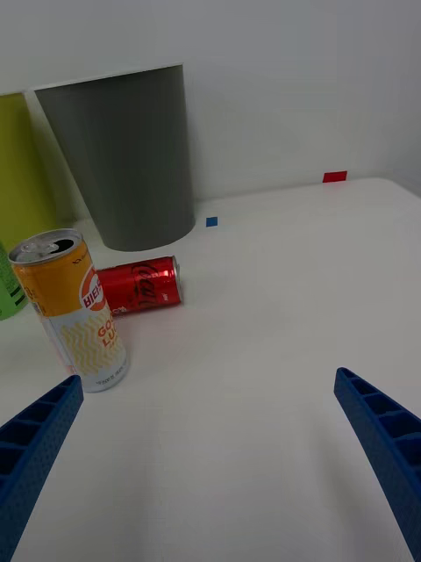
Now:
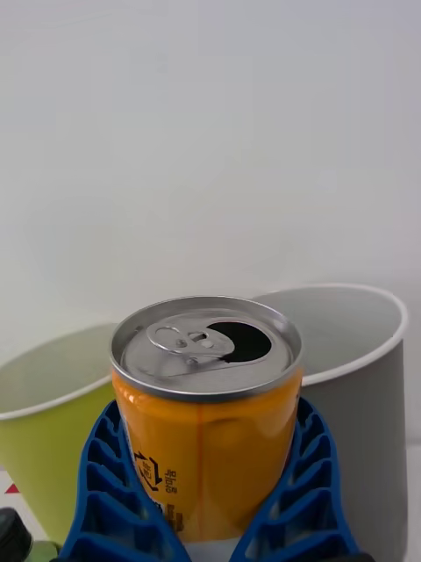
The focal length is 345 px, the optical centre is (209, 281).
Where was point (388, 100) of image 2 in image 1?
out of view
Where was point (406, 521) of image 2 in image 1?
[193, 220]
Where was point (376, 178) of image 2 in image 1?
out of view
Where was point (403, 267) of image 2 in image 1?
[205, 61]
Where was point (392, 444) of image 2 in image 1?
[175, 155]
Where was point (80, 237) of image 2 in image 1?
out of view
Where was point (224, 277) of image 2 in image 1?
[78, 59]
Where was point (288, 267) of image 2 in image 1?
[126, 54]
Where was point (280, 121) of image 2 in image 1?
out of view
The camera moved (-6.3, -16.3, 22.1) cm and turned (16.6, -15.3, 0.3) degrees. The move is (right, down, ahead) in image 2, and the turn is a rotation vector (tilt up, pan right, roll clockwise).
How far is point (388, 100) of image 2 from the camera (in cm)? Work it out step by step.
Same point in image 1: out of view, so can't triangulate
Depth by eye ≈ 32.2 cm
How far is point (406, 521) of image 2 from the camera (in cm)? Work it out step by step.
Same point in image 1: (193, 220)
Lens distortion: small
Corrected for the turn = (193, 220) rotated by (-16.6, 15.3, -0.3) degrees = (287, 321)
Parallax in y = 321 − 521 = -200 px
Pixels from centre = 321 − 281 = 40 px
Depth = (focal length × move down − pixels from centre × move ahead) / parallax = (345 × (-16.3) − 40 × 22.1) / (-200) = (-5623.5 − 884) / (-200) = -6507.5 / (-200) = 32.5 cm
